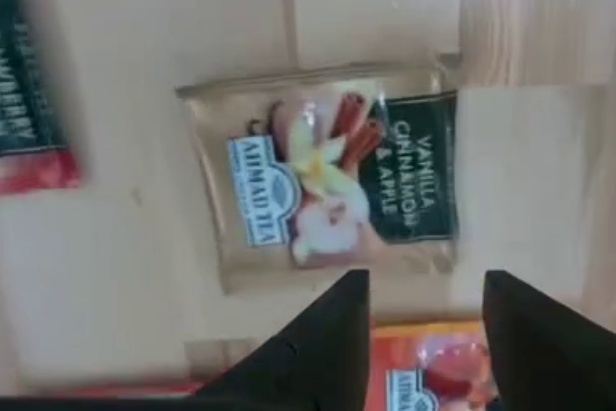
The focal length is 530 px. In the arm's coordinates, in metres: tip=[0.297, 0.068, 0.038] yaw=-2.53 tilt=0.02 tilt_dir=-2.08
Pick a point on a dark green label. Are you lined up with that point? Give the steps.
Dark green label: at (405, 173)
Spot straight below the gripper: (411, 205)
Error right in the image ≈ -0.003 m
Error up in the image ≈ 0.010 m
Image right, in the arm's axes = (cos(yaw), sin(yaw)) = (cos(-2.53), sin(-2.53)) = (-0.819, -0.574)
Image up, in the arm's axes = (-sin(yaw), cos(yaw)) = (0.574, -0.819)
Move = error right × image right + error up × image up = -0.003 × (-0.819, -0.574) + 0.010 × (0.574, -0.819) = (0.008, -0.006) m
Goal = tip + move = (0.297, 0.068) + (0.008, -0.006) = (0.305, 0.062) m
Distance to move = √(0.008² + (-0.006)²) = 0.010 m
Lined up (within 0.02 m)? 0.010 < 0.02, so yes
